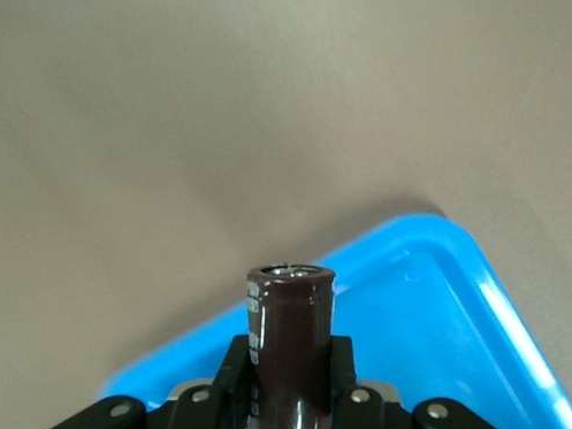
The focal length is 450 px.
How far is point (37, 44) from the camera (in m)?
0.310
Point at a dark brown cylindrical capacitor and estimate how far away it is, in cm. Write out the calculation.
Pixel: (290, 296)
Edges: (254, 366), (328, 368)
Size in pixels = √((328 − 254)² + (368 − 366)²) = 74 px
Physical size ≈ 2.3 cm
Distance = focal length × physical size / size in pixels = 450 × 2.3 / 74 = 14.0 cm
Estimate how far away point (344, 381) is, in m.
0.129
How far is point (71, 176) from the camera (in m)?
0.309
